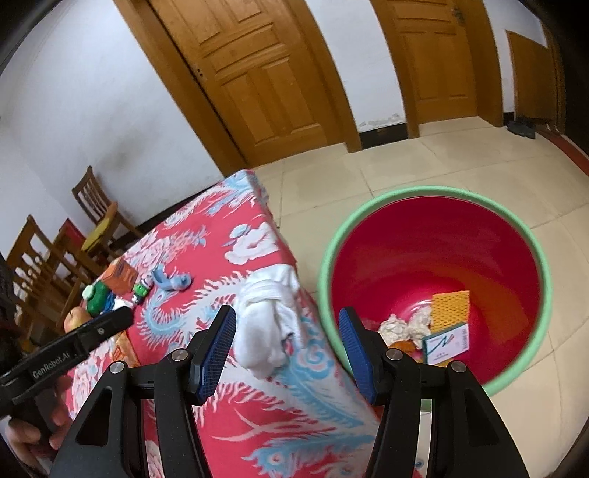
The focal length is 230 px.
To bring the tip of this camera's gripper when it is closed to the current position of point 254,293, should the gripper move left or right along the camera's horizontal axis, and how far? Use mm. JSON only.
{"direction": "left", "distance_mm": 25}

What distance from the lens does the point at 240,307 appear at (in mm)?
155

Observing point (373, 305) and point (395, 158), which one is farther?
point (395, 158)

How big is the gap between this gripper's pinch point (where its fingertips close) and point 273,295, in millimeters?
28

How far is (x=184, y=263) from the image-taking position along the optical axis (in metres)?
0.298

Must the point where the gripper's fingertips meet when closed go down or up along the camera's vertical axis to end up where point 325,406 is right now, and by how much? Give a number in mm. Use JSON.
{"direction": "down", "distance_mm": 64}

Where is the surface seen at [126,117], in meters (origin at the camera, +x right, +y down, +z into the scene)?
(-1.157, -0.953, 1.092)

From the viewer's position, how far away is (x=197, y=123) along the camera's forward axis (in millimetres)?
1233

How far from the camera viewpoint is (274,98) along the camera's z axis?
132.3 centimetres

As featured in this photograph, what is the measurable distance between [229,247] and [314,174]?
4.005ft

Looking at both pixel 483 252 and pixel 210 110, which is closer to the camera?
pixel 483 252

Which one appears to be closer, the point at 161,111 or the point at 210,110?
the point at 161,111

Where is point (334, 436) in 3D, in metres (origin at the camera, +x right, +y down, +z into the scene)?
(0.028, 0.116, 0.106)

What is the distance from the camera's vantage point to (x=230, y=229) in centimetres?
30.0

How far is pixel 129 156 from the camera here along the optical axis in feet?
4.369

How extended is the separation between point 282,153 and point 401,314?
1585 mm

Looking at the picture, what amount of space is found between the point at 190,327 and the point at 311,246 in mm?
820

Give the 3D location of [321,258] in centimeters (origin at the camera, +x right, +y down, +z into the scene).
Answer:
(13.1, 2.8, 93.6)

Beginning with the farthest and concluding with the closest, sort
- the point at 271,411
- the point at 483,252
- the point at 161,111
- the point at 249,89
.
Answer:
the point at 249,89 > the point at 161,111 > the point at 483,252 > the point at 271,411

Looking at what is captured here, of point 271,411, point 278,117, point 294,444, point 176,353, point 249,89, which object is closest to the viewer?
point 176,353

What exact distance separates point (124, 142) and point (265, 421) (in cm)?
190.2

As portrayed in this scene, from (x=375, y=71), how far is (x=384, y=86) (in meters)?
0.113

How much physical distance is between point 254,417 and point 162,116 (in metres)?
1.659

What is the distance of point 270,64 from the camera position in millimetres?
1120

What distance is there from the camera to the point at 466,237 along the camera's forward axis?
0.238 m

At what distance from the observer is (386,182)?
107.8 centimetres

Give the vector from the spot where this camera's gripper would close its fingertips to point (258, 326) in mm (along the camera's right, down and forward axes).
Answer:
(-22, 13, 15)
